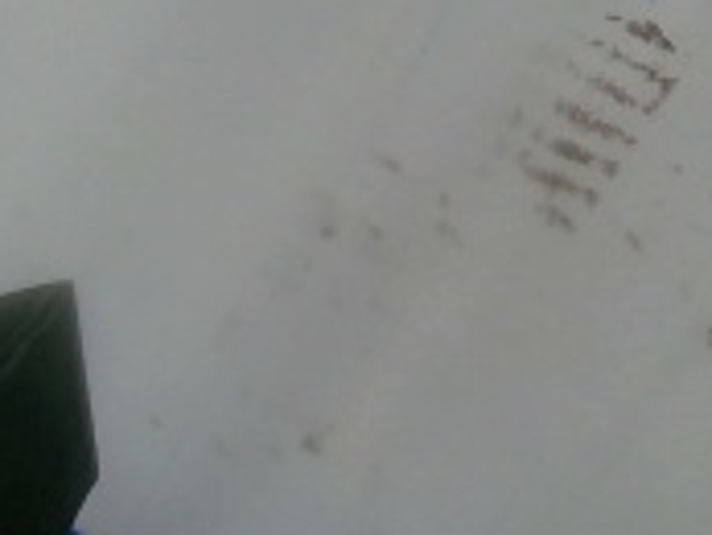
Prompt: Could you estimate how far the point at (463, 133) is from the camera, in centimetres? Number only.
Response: 30.1

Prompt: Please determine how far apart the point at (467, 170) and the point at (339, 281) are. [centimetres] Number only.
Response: 5.8

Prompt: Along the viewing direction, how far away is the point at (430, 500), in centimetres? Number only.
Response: 31.3

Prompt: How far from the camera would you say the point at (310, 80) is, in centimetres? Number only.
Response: 30.8

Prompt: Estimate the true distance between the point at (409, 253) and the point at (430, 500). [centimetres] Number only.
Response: 8.8

